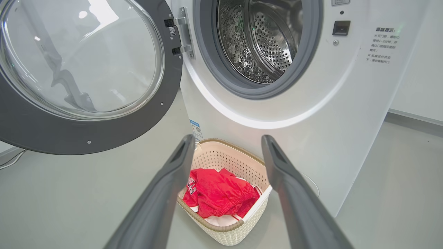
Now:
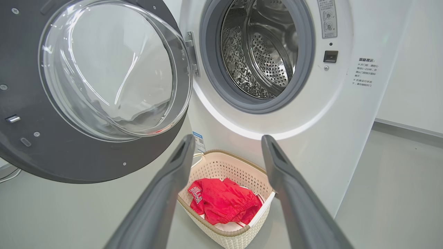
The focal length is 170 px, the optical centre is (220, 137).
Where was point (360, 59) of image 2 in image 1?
[377, 29]
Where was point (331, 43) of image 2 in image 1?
[342, 12]
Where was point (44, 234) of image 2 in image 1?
[38, 221]
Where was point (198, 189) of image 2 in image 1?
[193, 180]
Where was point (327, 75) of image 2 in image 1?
[336, 51]
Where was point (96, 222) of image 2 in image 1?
[89, 211]
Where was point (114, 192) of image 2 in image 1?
[109, 181]
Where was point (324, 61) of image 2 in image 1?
[334, 33]
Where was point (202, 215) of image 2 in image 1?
[195, 208]
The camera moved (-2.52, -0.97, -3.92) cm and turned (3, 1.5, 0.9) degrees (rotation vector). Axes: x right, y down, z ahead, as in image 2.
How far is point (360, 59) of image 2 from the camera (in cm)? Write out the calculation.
Match in image 1: (377, 29)
Lens distortion: too large to triangulate
Estimated depth ≈ 26.9 cm
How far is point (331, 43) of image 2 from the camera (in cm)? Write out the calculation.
Match in image 1: (342, 12)
Lens distortion: too large to triangulate
Estimated depth ≈ 30.1 cm
